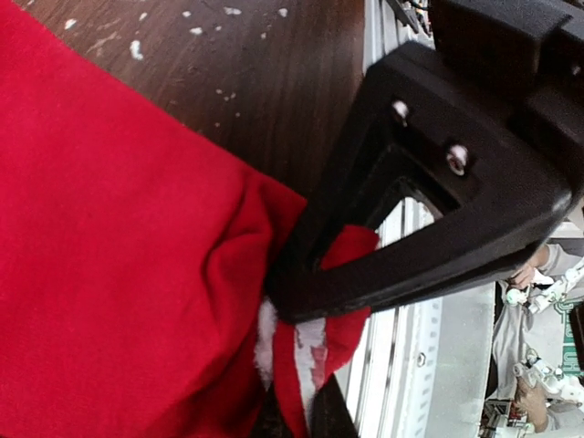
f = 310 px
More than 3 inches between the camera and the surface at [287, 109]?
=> yes
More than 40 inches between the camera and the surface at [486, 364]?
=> no
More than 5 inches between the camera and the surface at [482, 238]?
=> no
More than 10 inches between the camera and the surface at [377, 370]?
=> no
